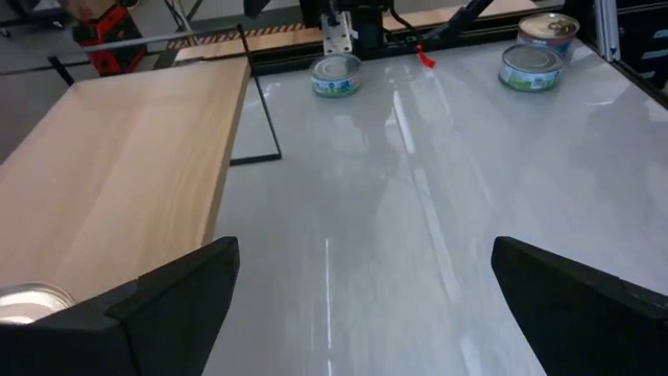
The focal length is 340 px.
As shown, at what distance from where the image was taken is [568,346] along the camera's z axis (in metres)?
0.077

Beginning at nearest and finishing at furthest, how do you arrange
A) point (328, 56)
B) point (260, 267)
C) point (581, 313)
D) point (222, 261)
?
point (581, 313) < point (222, 261) < point (260, 267) < point (328, 56)

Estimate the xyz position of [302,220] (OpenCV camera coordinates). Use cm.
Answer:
(-4.1, 3.4, 39.8)

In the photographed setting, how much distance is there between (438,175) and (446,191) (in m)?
0.026

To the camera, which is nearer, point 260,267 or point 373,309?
point 373,309

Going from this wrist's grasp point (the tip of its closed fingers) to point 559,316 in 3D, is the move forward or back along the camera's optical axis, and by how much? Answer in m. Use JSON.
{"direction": "back", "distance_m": 0.031}

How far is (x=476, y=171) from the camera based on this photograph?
0.414m

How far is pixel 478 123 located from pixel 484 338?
11.60 inches

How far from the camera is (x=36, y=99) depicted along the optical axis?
2.503 metres

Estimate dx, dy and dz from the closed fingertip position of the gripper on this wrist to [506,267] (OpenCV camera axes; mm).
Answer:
(40, 3, -10)

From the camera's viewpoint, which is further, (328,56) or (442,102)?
(328,56)

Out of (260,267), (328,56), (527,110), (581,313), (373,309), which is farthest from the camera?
(328,56)

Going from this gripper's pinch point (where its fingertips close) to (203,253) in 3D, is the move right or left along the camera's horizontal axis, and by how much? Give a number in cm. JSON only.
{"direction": "left", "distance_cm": 4.6}

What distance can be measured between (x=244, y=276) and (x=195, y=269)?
29.4 cm

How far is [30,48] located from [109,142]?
4.145 meters

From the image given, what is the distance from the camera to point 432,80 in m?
0.552

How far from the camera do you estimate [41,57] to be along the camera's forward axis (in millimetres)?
2980

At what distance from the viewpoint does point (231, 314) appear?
1.091ft

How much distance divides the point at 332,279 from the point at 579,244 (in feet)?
0.822

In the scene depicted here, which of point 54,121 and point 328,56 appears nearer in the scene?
point 54,121

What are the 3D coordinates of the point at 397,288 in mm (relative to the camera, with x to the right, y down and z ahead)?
(59, 94, 330)

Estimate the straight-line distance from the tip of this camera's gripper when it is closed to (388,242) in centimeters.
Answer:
26.1

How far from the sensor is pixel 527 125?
0.456 metres

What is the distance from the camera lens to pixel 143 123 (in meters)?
0.303

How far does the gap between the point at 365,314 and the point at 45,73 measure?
3636mm

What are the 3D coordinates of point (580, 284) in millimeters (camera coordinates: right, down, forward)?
(53, 20, 73)

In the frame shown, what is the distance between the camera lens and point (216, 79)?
0.339 meters
